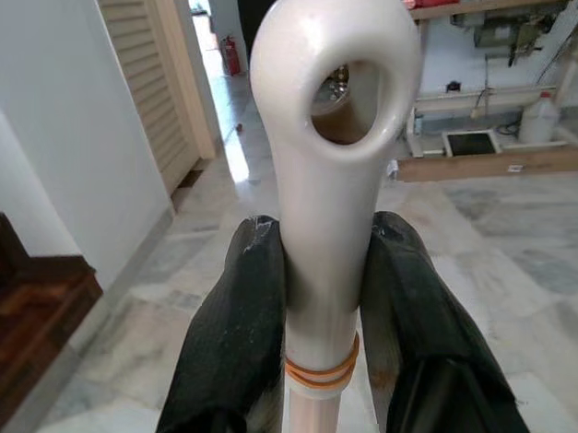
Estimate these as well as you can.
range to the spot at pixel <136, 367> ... 95.3 centimeters
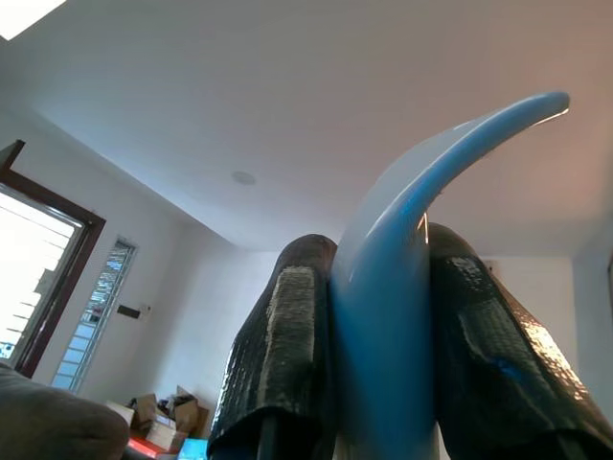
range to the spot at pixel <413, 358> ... 6.5 centimeters
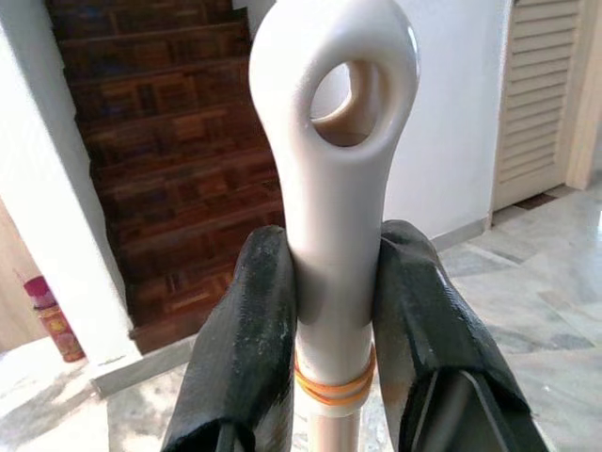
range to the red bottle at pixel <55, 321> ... 108.8 centimeters
